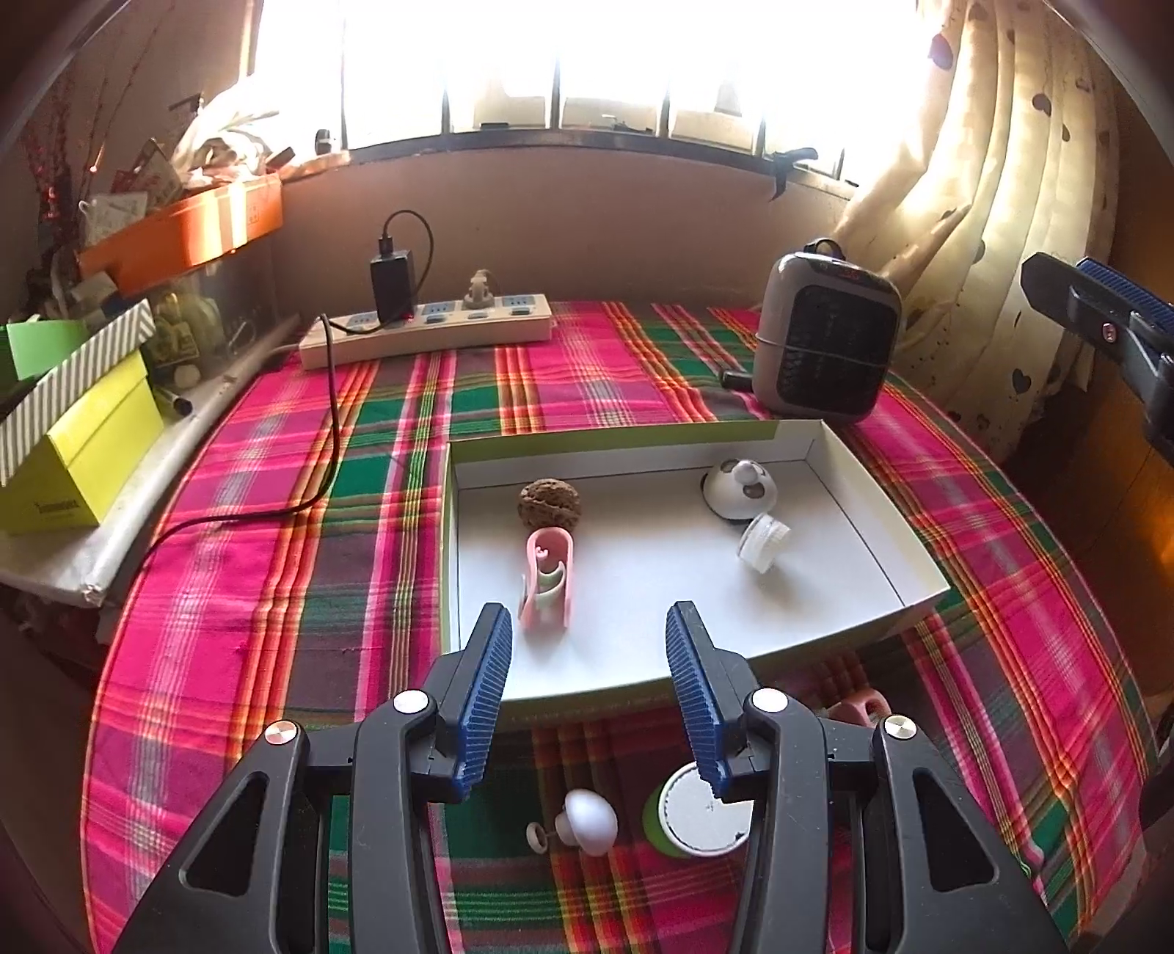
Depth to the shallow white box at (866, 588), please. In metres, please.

0.214

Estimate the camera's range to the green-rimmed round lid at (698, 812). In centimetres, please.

11.3

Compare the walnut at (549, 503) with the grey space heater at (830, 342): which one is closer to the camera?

walnut

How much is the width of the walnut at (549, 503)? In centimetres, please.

3.0

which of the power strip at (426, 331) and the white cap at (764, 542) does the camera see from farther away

power strip

